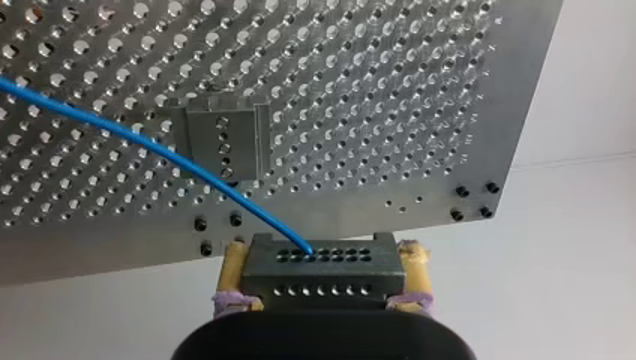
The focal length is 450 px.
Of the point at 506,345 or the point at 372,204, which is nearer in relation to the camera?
the point at 372,204

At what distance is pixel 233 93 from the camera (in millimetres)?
319

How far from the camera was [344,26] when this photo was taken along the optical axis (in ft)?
1.02

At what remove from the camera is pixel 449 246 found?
75.8 cm

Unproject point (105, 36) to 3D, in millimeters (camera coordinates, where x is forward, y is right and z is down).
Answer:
(281, -132, -97)

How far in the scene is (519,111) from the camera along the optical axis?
390 mm

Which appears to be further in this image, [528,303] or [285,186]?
[528,303]

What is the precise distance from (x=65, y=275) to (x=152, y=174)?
13.0 centimetres

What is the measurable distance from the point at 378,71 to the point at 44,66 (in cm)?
22.3

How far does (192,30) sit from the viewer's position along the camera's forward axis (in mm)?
290

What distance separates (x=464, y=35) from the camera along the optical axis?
335 mm

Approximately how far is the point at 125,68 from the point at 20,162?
0.10m

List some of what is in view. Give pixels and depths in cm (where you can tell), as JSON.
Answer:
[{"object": "slotted metal block", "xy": [222, 141], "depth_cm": 32.0}, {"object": "blue cable", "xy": [165, 153]}, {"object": "grey connector", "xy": [318, 282]}]

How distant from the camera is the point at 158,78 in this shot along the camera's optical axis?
11.96 inches

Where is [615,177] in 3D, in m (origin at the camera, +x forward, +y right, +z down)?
(0.923, 0.603, -0.031)

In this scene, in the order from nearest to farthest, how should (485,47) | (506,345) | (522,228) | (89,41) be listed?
(89,41)
(485,47)
(506,345)
(522,228)

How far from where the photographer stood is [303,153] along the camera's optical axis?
1.200ft

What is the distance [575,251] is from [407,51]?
0.62 m
